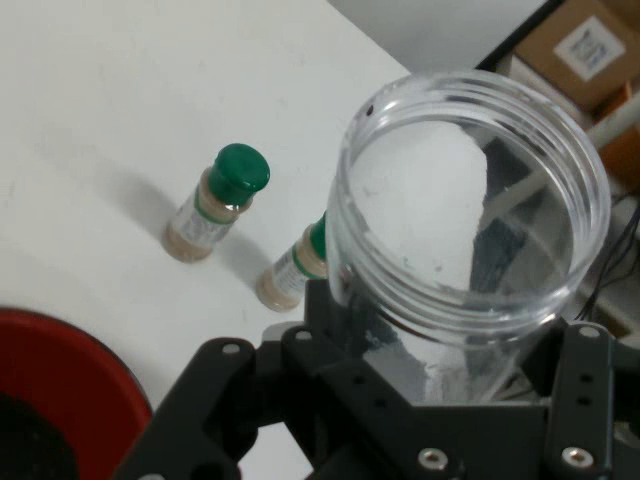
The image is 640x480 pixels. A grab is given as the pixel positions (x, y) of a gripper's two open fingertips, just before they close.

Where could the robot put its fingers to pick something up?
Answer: [[189, 162], [260, 218]]

